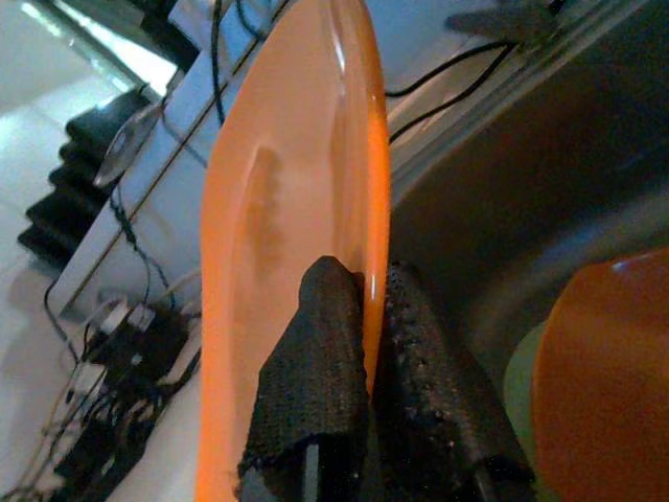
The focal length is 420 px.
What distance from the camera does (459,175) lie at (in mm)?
394

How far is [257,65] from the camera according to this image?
17.4cm

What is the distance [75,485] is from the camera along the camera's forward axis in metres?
0.531

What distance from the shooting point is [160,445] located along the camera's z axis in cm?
49.4

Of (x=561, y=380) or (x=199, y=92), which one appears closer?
(x=561, y=380)

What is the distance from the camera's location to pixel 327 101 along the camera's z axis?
0.470 ft

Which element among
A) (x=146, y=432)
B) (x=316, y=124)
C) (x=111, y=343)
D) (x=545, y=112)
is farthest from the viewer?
(x=111, y=343)

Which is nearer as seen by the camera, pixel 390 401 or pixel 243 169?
pixel 390 401

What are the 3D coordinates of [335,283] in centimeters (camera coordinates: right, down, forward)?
(0.0, 0.7, 7.6)

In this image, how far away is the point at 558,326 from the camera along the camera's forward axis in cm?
29.9

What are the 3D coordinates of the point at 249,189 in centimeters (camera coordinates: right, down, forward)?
(-4.3, -2.9, 21.1)

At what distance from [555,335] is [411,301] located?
27.5cm

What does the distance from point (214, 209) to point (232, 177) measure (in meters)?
0.024

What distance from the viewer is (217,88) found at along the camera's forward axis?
1.471 ft

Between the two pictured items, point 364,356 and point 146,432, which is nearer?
point 364,356

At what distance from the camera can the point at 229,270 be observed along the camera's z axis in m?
0.222

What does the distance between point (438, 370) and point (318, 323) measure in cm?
2.0

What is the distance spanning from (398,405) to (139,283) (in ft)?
2.552

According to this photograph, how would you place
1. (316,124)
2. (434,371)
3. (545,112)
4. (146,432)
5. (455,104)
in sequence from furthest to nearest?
(146,432) → (455,104) → (545,112) → (316,124) → (434,371)

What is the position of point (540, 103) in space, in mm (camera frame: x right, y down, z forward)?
(172, -119, 345)

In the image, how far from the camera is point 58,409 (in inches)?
29.07

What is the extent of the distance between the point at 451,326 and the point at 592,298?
0.283 meters

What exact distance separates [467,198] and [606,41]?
0.161m
